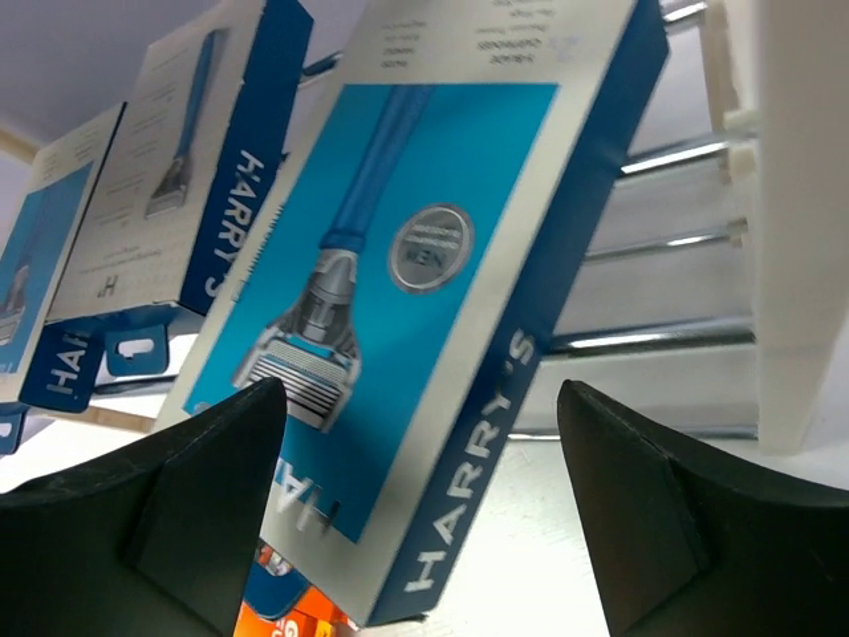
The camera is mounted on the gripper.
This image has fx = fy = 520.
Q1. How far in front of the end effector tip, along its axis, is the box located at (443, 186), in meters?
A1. 0.047 meters or so.

